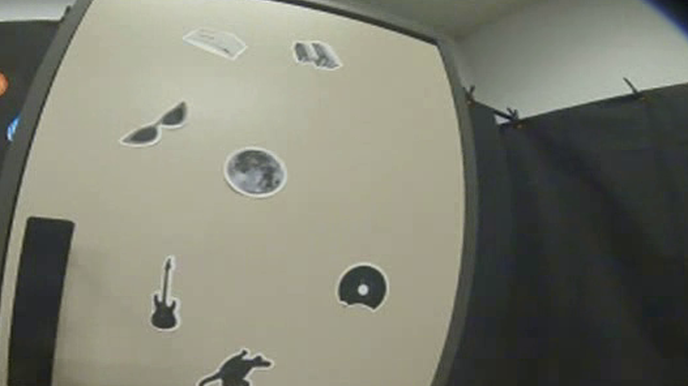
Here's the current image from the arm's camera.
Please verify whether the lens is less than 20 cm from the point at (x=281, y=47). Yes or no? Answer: No.
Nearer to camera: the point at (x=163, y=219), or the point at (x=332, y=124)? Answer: The point at (x=163, y=219).
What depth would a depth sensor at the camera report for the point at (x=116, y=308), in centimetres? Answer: ~20.9 cm.
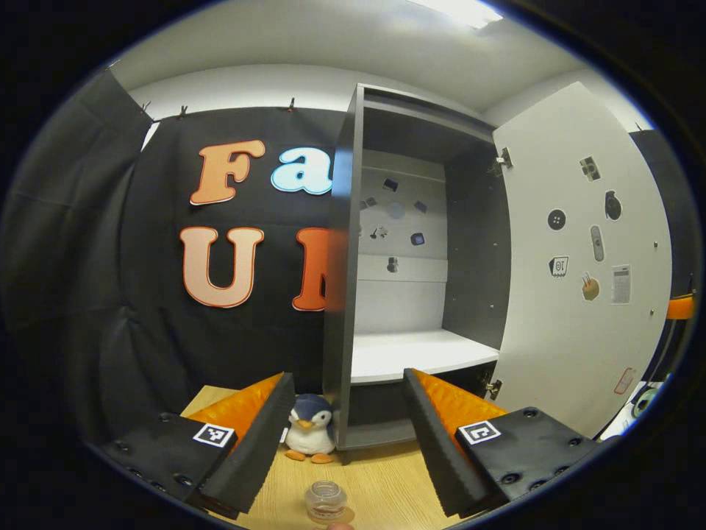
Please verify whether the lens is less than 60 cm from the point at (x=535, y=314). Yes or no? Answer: Yes.
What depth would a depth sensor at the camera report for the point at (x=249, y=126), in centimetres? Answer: ~76.6 cm.
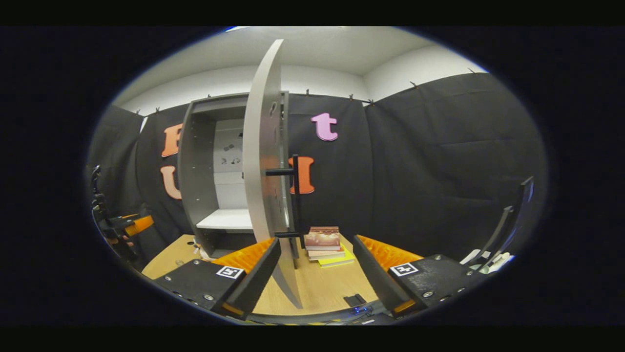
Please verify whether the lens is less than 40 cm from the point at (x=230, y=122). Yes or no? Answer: No.
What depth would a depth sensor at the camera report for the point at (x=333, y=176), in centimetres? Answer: ~111.6 cm.
